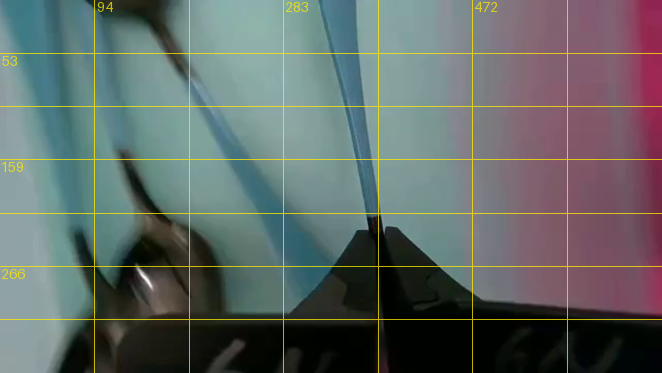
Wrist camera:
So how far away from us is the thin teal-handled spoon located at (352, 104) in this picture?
5.2 inches
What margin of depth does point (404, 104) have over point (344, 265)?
2.2 inches
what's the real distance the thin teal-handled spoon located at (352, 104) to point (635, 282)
5.6 inches
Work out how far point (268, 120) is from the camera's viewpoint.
5.2 inches
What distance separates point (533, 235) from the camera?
5.4 inches
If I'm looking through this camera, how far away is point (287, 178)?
5.2 inches
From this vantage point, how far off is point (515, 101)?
5.3 inches
